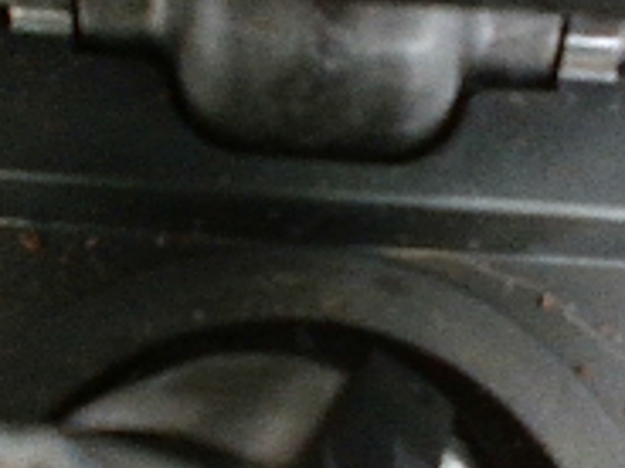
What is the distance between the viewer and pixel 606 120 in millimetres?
82

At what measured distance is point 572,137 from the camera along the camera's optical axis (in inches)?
3.21

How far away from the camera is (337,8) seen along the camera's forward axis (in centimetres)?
7.4

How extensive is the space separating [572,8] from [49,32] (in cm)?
4.4

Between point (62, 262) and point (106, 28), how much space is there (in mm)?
19

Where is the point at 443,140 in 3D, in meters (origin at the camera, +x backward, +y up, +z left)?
(-0.081, 0.007, -0.010)

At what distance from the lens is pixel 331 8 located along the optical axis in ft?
0.243

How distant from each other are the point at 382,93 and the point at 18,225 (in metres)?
0.032

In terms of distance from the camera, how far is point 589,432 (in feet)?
0.252

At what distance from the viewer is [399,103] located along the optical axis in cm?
7.8

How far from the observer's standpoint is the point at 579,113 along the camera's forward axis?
8.2 centimetres

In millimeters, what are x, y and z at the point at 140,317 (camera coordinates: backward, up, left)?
(-77, -6, 13)

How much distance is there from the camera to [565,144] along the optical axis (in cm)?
8.1

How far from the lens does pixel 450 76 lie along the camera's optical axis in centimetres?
7.9

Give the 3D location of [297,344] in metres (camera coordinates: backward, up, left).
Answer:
(-0.082, -0.009, 0.001)

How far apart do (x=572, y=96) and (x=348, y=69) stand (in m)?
0.019

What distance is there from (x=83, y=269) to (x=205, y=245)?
10 mm
